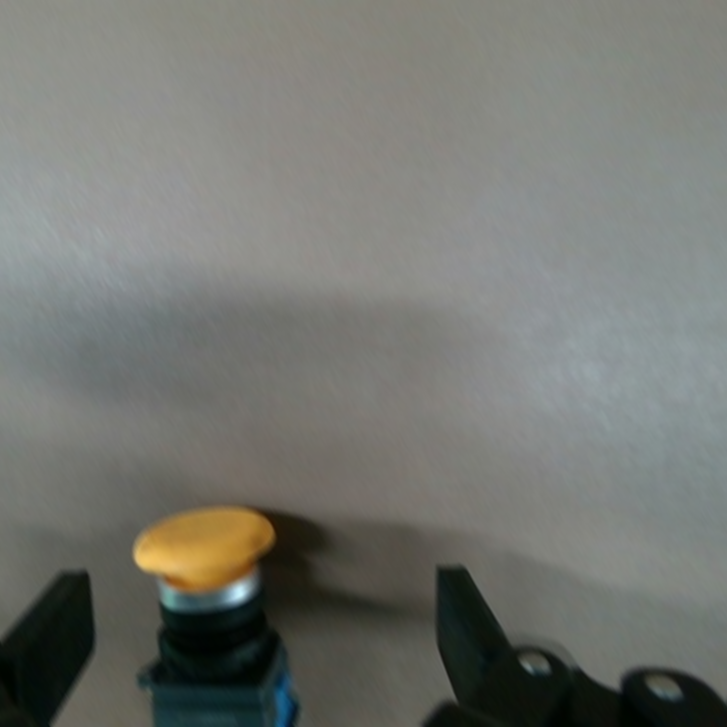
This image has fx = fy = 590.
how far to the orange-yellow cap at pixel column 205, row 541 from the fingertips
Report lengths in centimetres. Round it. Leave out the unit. 2
